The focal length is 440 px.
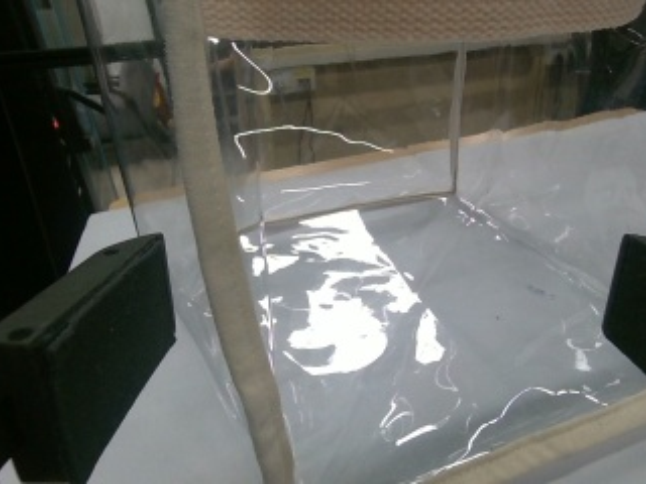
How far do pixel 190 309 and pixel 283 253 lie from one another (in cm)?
8.6

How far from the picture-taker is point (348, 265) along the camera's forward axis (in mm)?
294

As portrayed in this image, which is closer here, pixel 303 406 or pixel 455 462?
pixel 455 462

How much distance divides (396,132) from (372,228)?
0.195 meters

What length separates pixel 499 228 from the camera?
32.2 cm

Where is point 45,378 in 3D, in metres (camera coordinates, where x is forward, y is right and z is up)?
(0.058, -0.036, -0.018)

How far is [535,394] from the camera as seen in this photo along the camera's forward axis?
0.607 ft

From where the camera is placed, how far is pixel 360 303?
255 mm

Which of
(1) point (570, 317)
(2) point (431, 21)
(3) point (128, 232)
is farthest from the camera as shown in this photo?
(3) point (128, 232)

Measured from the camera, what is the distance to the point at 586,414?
169 mm

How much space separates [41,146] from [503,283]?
4.092 feet

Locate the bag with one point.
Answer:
(388, 303)

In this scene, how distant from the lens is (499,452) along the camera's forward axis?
15.7cm

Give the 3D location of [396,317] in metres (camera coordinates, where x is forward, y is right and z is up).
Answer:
(0.241, 0.041, -0.042)

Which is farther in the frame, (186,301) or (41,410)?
(186,301)

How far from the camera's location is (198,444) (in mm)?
186

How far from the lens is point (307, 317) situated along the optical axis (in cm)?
24.8

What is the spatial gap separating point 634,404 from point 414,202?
0.231 meters
